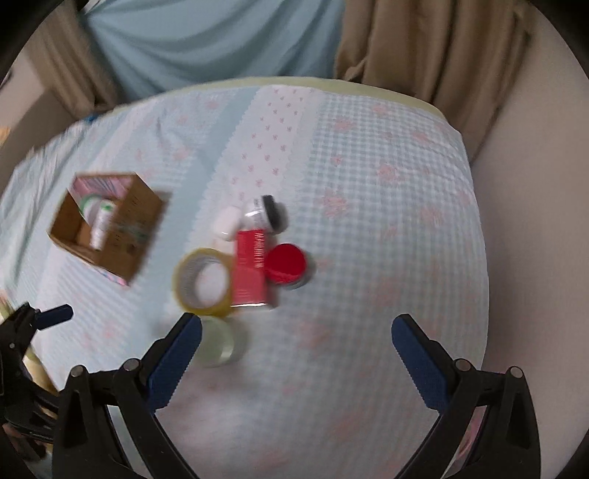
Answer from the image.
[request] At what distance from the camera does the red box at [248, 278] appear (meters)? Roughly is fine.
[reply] 0.28 meters
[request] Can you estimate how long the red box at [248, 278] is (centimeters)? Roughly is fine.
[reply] 10 centimeters
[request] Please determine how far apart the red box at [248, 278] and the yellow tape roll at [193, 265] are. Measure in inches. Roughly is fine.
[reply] 4 inches
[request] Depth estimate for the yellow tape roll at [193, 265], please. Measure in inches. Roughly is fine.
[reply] 12 inches
